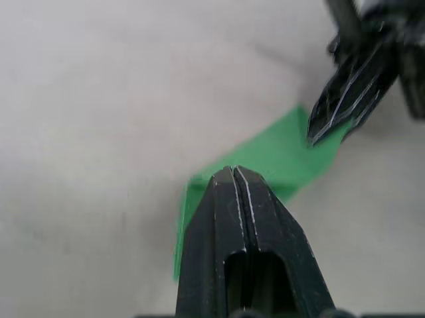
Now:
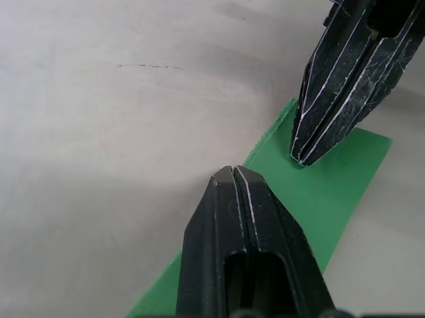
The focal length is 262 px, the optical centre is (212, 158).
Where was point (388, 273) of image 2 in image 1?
[338, 213]
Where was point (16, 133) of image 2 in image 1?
[123, 79]
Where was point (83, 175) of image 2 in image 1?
[164, 113]
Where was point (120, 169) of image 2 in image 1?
[187, 115]
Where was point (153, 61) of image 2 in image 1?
[214, 57]
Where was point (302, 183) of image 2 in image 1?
[296, 150]
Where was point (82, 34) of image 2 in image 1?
[168, 28]
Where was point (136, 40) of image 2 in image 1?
[204, 41]
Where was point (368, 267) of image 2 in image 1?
[327, 207]
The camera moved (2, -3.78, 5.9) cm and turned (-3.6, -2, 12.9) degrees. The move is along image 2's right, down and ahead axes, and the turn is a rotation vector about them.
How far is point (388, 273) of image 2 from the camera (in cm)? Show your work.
Same point in image 1: (338, 213)
Lens distortion: small
Without the rotation = (338, 213) rotated by (3.6, 2, -12.9) degrees = (356, 166)
Disparity in y = 166 − 273 = -107 px
Pixels from centre = 166 − 158 = 8 px
Depth = (focal length × move down − pixels from centre × move ahead) ÷ disparity = (262 × (-3.78) − 8 × 5.9) ÷ (-107) = (-990.36 − 47.2) ÷ (-107) = -1037.56 ÷ (-107) = 9.7 cm
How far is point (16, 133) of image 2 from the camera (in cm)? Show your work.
Same point in image 1: (123, 79)
Lens distortion: small
Without the rotation = (123, 79) rotated by (3.6, 2, -12.9) degrees = (114, 83)
Disparity in x = 114 − 16 = 98 px
Pixels from centre = 114 − 212 = -98 px
Depth = (focal length × move right − pixels from centre × move ahead) ÷ disparity = (262 × 2 − (-98) × 5.9) ÷ 98 = (524 − (-578.2)) ÷ 98 = 1102.2 ÷ 98 = 11.2 cm
